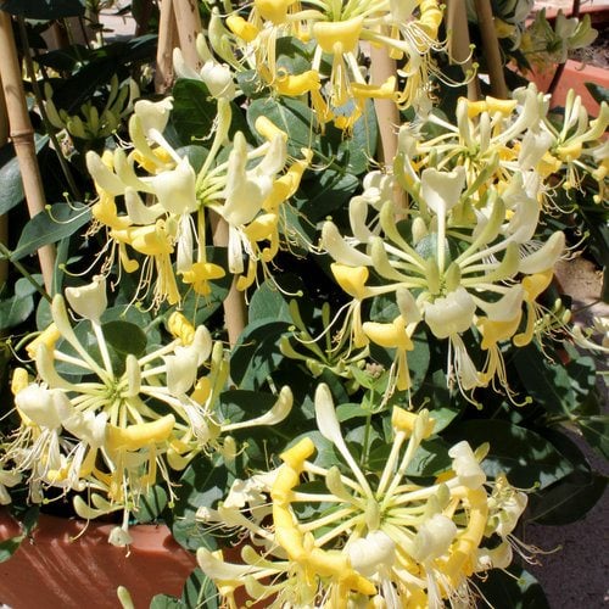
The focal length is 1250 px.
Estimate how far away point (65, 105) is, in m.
0.610
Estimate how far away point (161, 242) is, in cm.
43.0
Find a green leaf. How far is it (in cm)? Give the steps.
Position in the image: (513, 452)
Endpoints: (451, 426), (565, 475)
Size in the image = √((565 - 451)² + (475 - 426)²) = 124 px
True size ≈ 5.1 cm
Depth = focal length · true size / size in the image = 1250 · 5.1 / 124 = 51.4 cm
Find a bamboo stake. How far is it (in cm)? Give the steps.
Position in the image: (386, 117)
Endpoints: (375, 46), (397, 208)
Size in the image = √((397 - 375)² + (208 - 46)²) = 163 px
True size ≈ 6.6 cm
Depth = focal length · true size / size in the image = 1250 · 6.6 / 163 = 50.6 cm
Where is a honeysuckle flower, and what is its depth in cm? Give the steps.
Position in the image: (446, 266)
Endpoints: (322, 246), (551, 278)
Size in the image = √((551 - 322)² + (278 - 246)²) = 231 px
True size ≈ 8.0 cm
Depth = focal length · true size / size in the image = 1250 · 8.0 / 231 = 43.3 cm
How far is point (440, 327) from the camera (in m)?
0.408
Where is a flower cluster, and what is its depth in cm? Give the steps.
Position in the image: (189, 202)
Endpoints: (96, 222), (299, 183)
Size in the image = √((299 - 96)² + (222 - 183)²) = 207 px
True size ≈ 7.2 cm
Depth = focal length · true size / size in the image = 1250 · 7.2 / 207 = 43.5 cm
